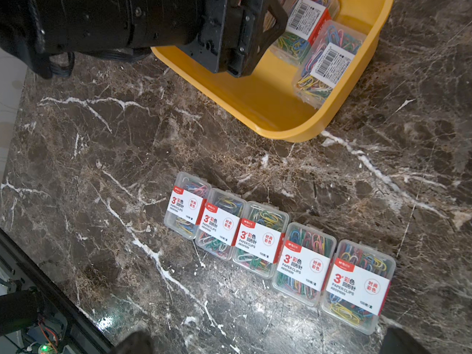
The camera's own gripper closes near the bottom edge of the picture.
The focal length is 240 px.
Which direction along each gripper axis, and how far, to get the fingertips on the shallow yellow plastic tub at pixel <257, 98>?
1.4 cm to the left, 6.4 cm up and 24.7 cm forward.
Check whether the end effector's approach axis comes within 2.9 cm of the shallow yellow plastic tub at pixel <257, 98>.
No.
